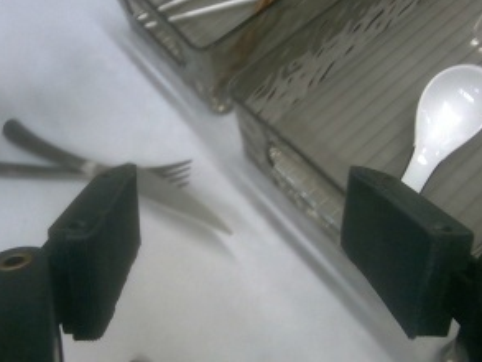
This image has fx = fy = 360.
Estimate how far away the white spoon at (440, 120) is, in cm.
22.4
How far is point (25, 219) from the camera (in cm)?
27.7
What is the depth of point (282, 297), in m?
0.222
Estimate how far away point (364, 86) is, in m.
0.273
